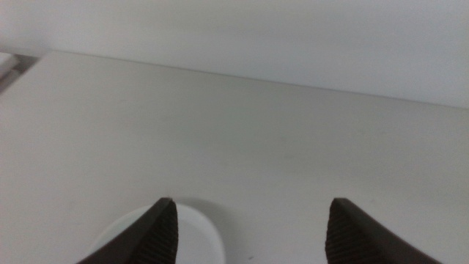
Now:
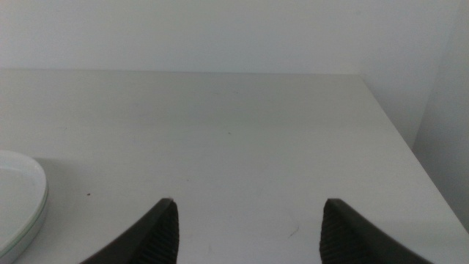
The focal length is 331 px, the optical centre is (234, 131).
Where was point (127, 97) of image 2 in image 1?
[273, 128]
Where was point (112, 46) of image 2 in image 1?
[258, 63]
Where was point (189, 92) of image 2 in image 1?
[332, 127]
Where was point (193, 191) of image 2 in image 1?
out of view
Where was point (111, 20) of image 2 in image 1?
[261, 43]
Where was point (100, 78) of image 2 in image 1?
[246, 94]
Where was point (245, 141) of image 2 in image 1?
[389, 216]
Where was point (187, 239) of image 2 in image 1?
out of view
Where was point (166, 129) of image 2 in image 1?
[311, 184]
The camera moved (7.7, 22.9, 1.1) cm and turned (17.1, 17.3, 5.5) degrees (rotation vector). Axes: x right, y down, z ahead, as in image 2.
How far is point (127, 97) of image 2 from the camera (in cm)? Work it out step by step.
In image 1: (273, 128)
Lens distortion: small
With the camera's turn undone = (273, 128) rotated by (-17.1, -17.3, -5.5) degrees = (176, 232)
Disparity in y = 232 - 97 = 135 px
Pixels from centre = 232 - 131 = 101 px
Depth = (focal length * move down - pixels from centre * move ahead) / disparity = (331 * 22.9 - 101 * 1.1) / 135 = (7579.9 - 111.1) / 135 = 7468.8 / 135 = 55.3 cm
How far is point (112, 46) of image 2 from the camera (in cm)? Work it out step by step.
In image 1: (258, 63)
Lens distortion: small
With the camera's turn undone = (258, 63) rotated by (-17.1, -17.3, -5.5) degrees = (155, 166)
Disparity in y = 166 - 46 = 120 px
Pixels from centre = 166 - 131 = 35 px
Depth = (focal length * move down - pixels from centre * move ahead) / disparity = (331 * 22.9 - 35 * 1.1) / 120 = (7579.9 - 38.5) / 120 = 7541.4 / 120 = 62.8 cm
